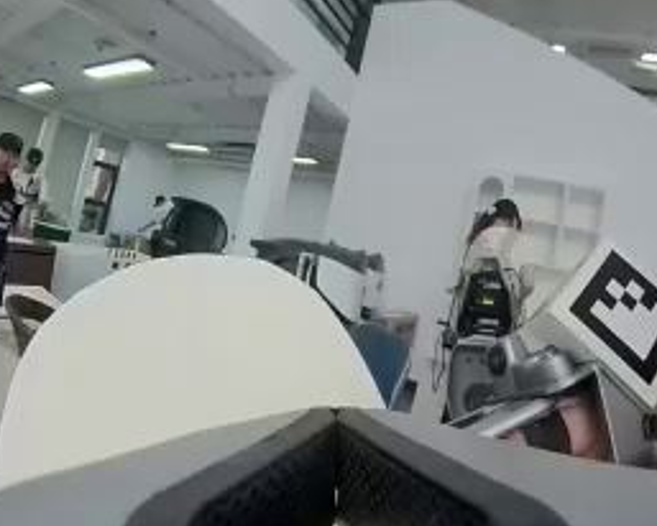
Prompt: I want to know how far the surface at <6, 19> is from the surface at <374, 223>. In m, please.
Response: 4.258 metres

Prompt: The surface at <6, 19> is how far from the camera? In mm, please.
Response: 2762 millimetres

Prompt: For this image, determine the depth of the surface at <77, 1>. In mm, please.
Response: 2336 millimetres

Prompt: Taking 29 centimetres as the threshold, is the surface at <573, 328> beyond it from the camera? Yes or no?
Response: No

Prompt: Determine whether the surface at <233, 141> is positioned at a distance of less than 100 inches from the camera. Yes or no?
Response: No

